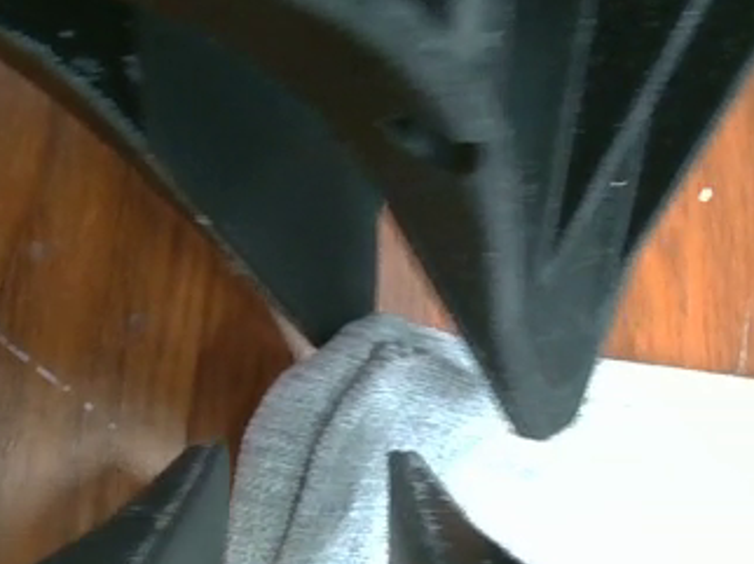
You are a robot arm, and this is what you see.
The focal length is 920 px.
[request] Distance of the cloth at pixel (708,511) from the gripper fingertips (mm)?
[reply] Looks like 121 mm.
